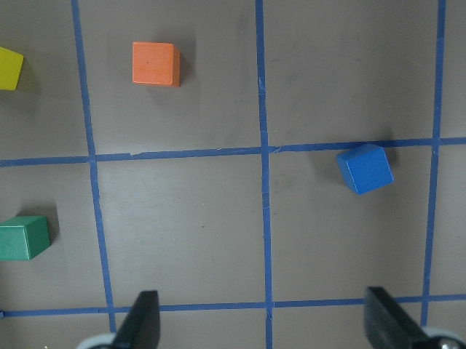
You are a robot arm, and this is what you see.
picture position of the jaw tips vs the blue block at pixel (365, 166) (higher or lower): lower
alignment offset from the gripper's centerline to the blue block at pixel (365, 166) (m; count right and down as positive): (0.15, -0.04)
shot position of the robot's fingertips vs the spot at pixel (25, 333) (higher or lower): higher
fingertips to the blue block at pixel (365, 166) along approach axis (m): 0.27
